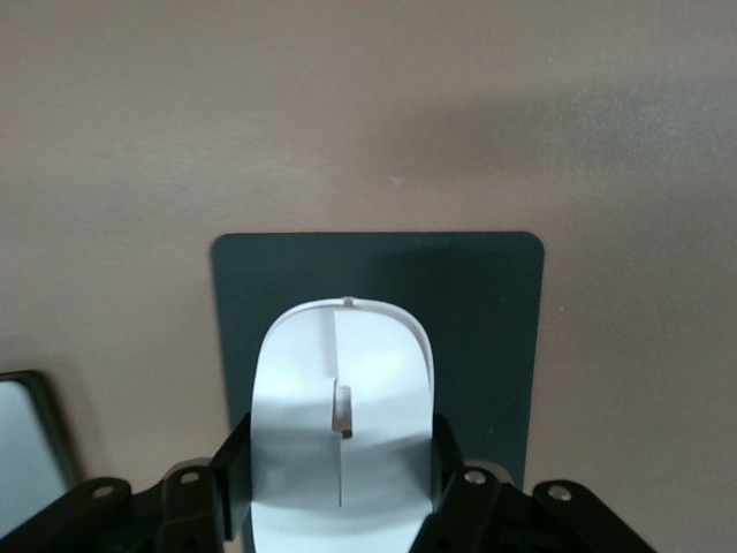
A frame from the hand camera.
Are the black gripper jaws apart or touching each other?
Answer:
Apart
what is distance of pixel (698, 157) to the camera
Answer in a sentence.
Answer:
The distance between the lens and pixel (698, 157) is 20.3 cm.
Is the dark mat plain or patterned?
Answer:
Plain
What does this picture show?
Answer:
A white computer mouse sits between two black gripper jaws over a dark green mat on a beige surface, with part of a pale, dark-edged object at the left.
